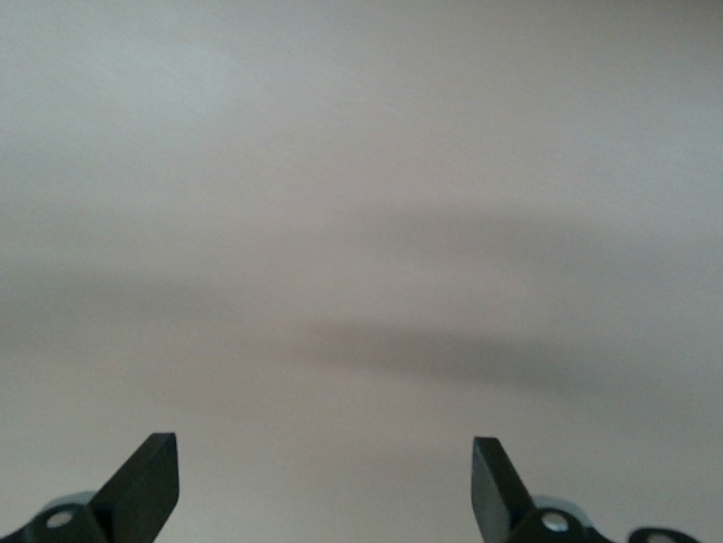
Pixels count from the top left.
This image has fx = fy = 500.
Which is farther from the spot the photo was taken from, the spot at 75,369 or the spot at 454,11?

The spot at 75,369.

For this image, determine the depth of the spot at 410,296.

About 363 mm.

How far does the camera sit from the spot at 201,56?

About 323 mm.

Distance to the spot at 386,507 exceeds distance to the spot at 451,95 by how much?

About 84 mm.

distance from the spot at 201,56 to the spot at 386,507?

About 366 mm.

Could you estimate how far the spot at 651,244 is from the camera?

About 349 mm.

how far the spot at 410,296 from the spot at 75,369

About 262 mm.

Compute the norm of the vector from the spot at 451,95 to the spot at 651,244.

About 176 mm.

